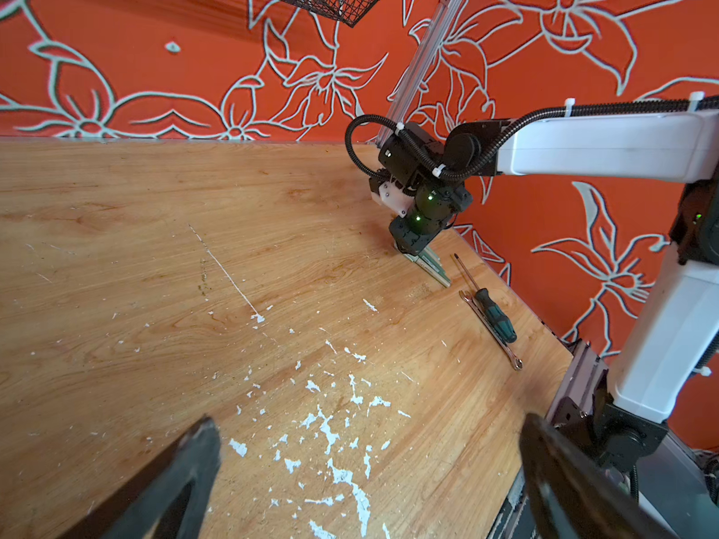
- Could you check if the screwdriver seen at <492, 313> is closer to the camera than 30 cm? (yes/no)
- No
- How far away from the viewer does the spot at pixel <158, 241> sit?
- 40.9 cm
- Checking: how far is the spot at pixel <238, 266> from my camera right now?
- 43.7 cm
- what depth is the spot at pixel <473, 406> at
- 45.8 cm
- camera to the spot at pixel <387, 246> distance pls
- 61.0 cm
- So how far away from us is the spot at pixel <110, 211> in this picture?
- 40.7 cm
